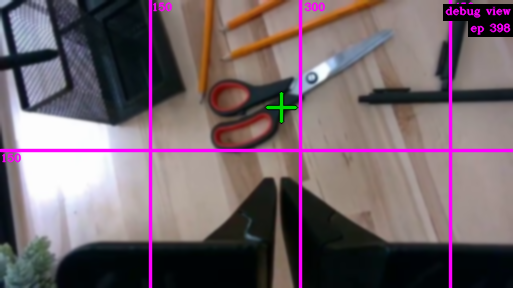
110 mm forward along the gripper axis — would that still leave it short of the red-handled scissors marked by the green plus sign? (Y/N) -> Y
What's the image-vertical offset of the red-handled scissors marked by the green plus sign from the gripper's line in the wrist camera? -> 6 mm up
